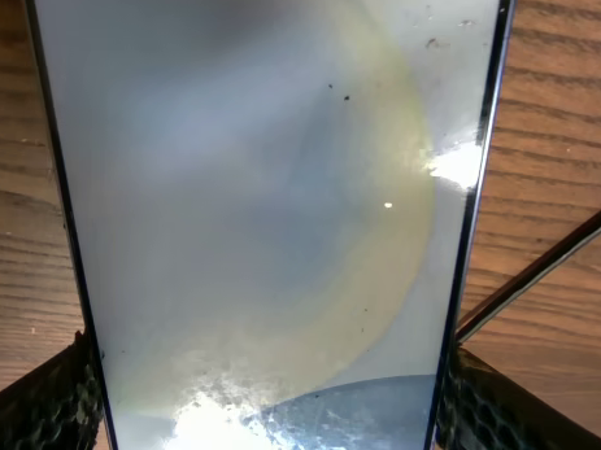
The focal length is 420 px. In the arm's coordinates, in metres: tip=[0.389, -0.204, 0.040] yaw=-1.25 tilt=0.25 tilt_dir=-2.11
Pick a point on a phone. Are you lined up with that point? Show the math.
Phone: pixel (269, 108)
Where the gripper would land: (270, 366)
Gap right in the picture: about 0.002 m
Gap up in the picture: about 0.055 m
Picture right, in the arm's axes = (cos(yaw), sin(yaw)) = (cos(-1.25), sin(-1.25)) = (0.315, -0.949)
Picture up, in the arm's axes = (-sin(yaw), cos(yaw)) = (0.949, 0.315)
Move = gap right * picture right + gap up * picture up = 0.002 * (0.315, -0.949) + 0.055 * (0.949, 0.315) = (0.053, 0.015) m
Goal = tip + move = (0.389, -0.204) + (0.053, 0.015) = (0.442, -0.189) m
Distance to move = sqrt(0.053^2 + 0.015^2) = 0.055 m
Lined up (within 0.02 m)? 0.055 >= 0.02, so no
